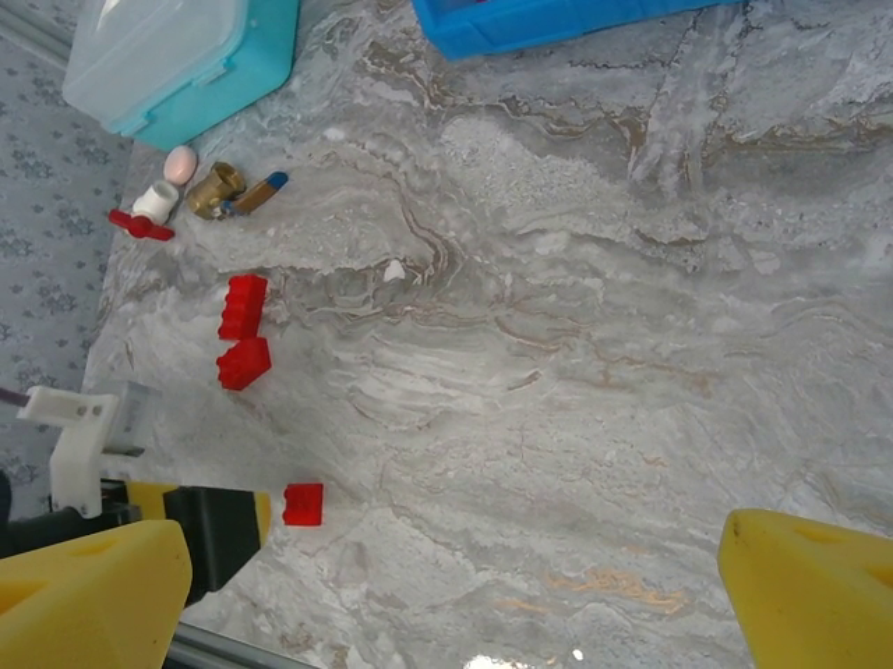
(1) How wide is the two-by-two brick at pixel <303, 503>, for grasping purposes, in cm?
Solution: I'd estimate 3 centimetres.
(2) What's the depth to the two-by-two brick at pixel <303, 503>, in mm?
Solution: The two-by-two brick at pixel <303, 503> sits about 415 millimetres away.
